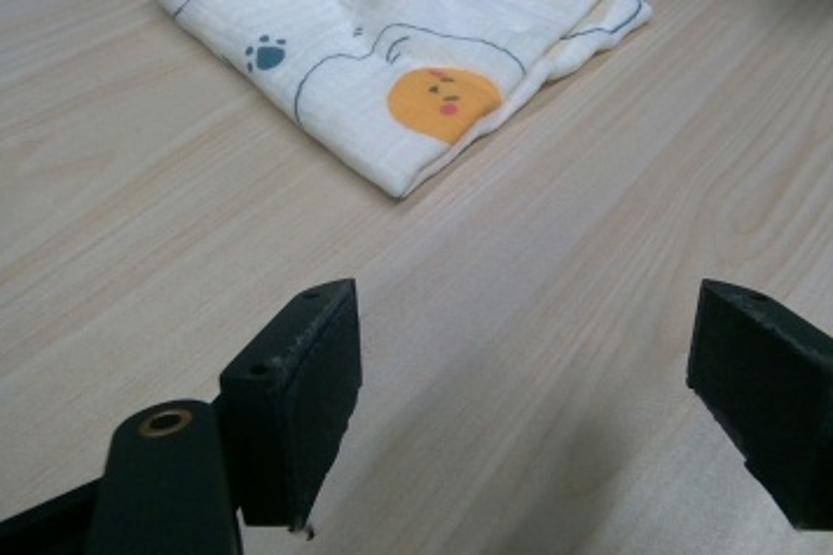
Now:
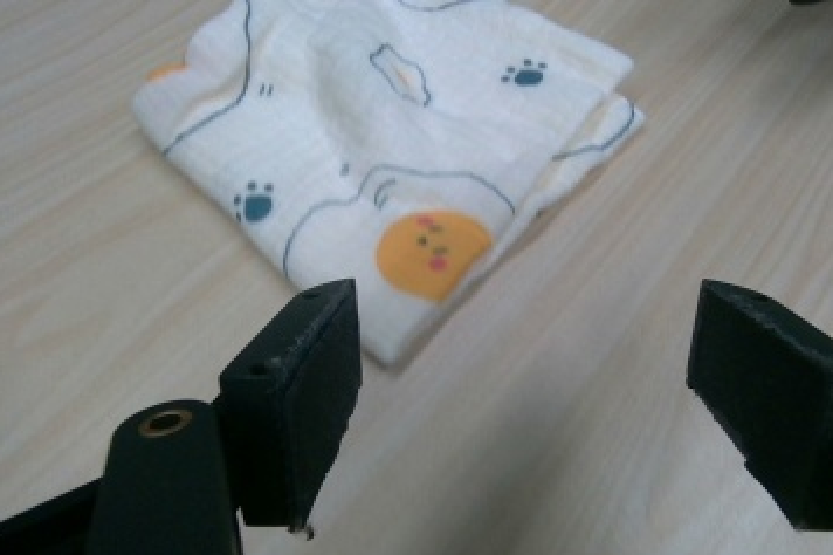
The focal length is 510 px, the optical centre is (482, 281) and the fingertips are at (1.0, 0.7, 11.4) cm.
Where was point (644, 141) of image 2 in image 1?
[651, 33]
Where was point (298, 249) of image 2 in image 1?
[309, 90]
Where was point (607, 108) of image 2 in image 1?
[616, 0]
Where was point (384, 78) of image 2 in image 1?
out of view
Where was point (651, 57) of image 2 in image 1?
out of view
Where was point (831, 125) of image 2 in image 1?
out of view
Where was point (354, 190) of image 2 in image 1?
[366, 49]
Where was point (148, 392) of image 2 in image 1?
[149, 221]
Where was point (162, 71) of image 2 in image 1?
out of view
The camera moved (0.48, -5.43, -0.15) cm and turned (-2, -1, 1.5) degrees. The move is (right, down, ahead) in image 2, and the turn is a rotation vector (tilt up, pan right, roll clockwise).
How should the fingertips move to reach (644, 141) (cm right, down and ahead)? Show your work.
Match in image 1: (651, 33)
Lens distortion: small
With the camera's turn undone = (651, 33) rotated by (2, 1, -1.5) degrees = (657, 4)
Shift in y = 4 − 141 = -137 px
Pixels from centre = 4 − 281 = -277 px
Depth = (focal length × move down − pixels from centre × move ahead) ÷ shift = (510 × (-5.43) − (-277) × (-0.15)) ÷ (-137) = (-2769.3 − 41.55) ÷ (-137) = -2810.85 ÷ (-137) = 20.5 cm
Right of the camera = (x − centre x) × depth ÷ focal length = (644 − 482) × 20.5 ÷ 510 = 6.5 cm
Down from the camera = (y − centre y) × depth ÷ focal length = (141 − 281) × 20.5 ÷ 510 = -5.6 cm
Offset = (right, down, depth) − fingertips = (6.5, -5.6, 20.5) − (1.0, 0.7, 11.4) = (5.5, -6.3, 9.1) cm
Is that point where the fingertips would close? no
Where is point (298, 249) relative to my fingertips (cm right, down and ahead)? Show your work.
Match in image 1: (309, 90)
Lens distortion: small
With the camera's turn undone = (309, 90) rotated by (2, 1, -1.5) degrees = (311, 75)
Shift in y = 75 − 249 = -174 px
Pixels from centre = 75 − 281 = -206 px
Depth = (focal length × move down − pixels from centre × move ahead) ÷ shift = (510 × (-5.43) − (-206) × (-0.15)) ÷ (-174) = (-2769.3 − 30.9) ÷ (-174) = -2800.2 ÷ (-174) = 16.1 cm
Right of the camera = (x − centre x) × depth ÷ focal length = (298 − 482) × 16.1 ÷ 510 = -5.8 cm
Down from the camera = (y − centre y) × depth ÷ focal length = (249 − 281) × 16.1 ÷ 510 = -1.0 cm
Offset = (right, down, depth) − fingertips = (-5.8, -1.0, 16.1) − (1.0, 0.7, 11.4) = (-6.8, -1.7, 4.7) cm
Is that point where the fingertips would close? no
